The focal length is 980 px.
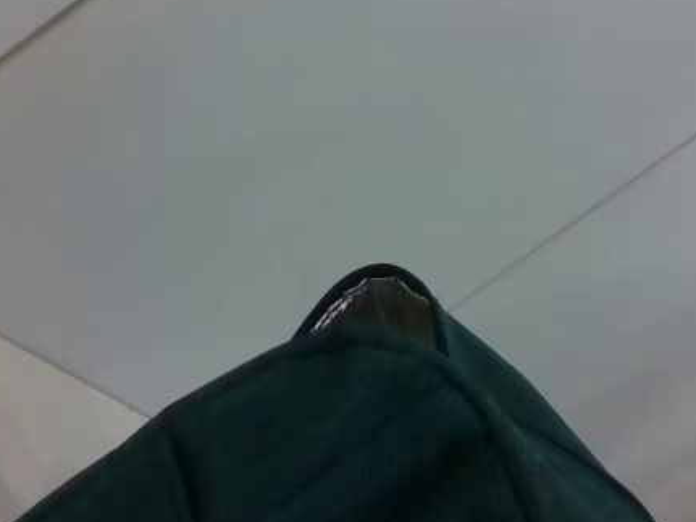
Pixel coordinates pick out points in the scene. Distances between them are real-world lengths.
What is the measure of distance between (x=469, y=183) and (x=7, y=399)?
0.923 ft

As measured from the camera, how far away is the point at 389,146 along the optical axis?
20.33 inches

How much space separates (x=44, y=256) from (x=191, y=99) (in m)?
0.104

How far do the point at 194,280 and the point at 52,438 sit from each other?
107mm

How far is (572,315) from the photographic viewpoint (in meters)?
0.783

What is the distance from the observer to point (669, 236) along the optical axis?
2.498 feet

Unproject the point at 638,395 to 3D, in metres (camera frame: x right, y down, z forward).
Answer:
(0.291, 0.135, 0.996)

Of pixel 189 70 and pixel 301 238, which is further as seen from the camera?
pixel 301 238

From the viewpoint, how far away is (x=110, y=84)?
0.402 meters

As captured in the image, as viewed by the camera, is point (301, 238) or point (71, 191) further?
point (301, 238)

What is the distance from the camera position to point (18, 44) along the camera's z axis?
36.8 cm

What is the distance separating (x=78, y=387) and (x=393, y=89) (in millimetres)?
232

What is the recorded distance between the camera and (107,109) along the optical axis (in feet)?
1.346

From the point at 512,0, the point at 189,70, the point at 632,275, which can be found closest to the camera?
the point at 189,70

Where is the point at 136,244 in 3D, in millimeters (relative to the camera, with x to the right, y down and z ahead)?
(-103, -8, 479)

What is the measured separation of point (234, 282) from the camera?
1.768ft

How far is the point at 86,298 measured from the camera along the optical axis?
49.0 cm

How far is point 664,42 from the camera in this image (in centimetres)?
57.1

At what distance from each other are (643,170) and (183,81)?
1.207 feet

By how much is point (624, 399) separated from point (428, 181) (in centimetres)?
52.0

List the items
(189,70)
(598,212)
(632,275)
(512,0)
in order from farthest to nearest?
1. (632,275)
2. (598,212)
3. (512,0)
4. (189,70)

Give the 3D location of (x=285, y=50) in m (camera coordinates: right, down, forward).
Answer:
(-0.028, -0.093, 0.433)

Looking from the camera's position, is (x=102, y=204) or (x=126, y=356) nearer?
(x=102, y=204)
